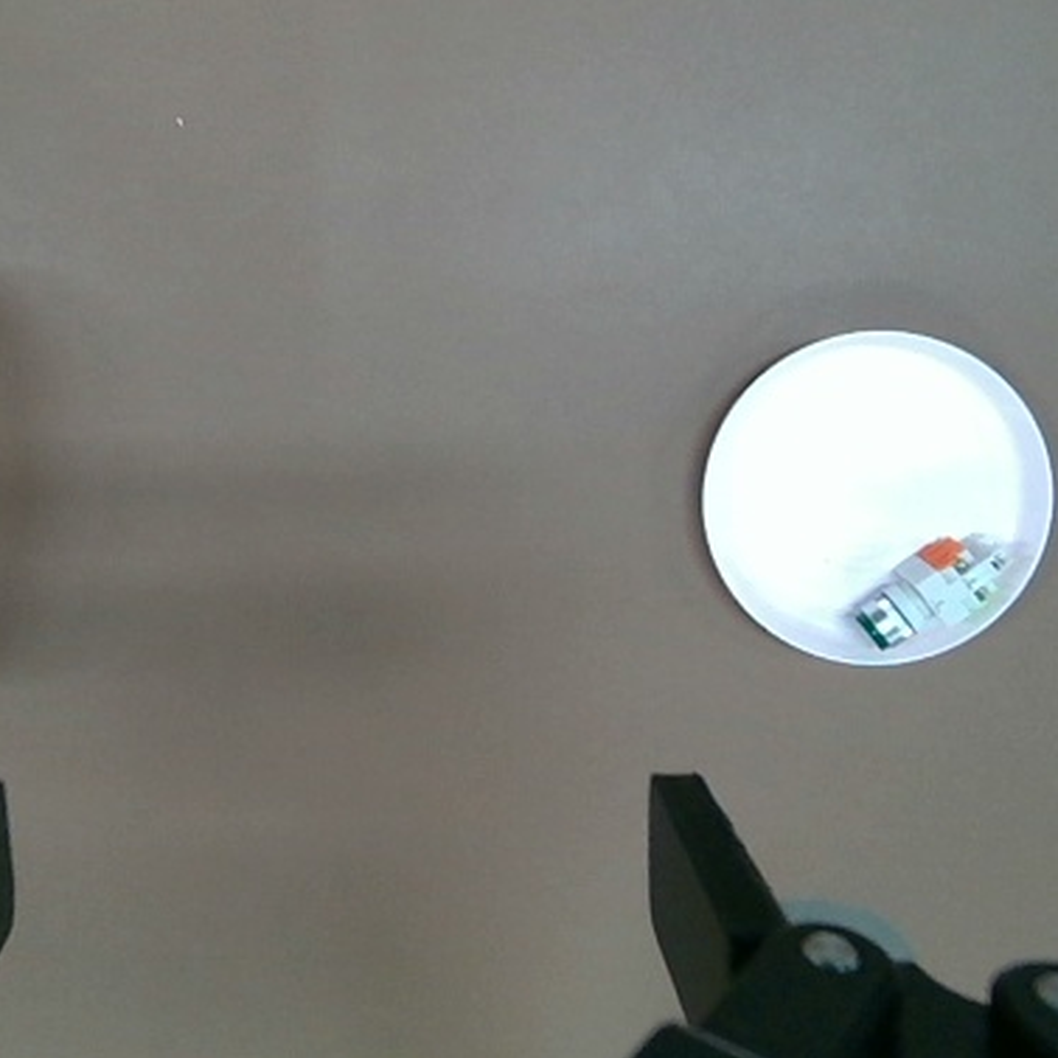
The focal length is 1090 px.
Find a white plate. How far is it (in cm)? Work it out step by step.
Position in the image: (879, 442)
Edges: (702, 498), (1053, 498)
Apparent size = 1053 − 702 = 351 px
Real size ≈ 18.6 cm
Distance = focal length × real size / apparent size = 1090 × 18.6 / 351 = 57.8 cm
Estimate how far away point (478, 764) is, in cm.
64.5
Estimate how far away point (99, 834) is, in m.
0.678
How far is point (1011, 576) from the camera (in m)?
0.582
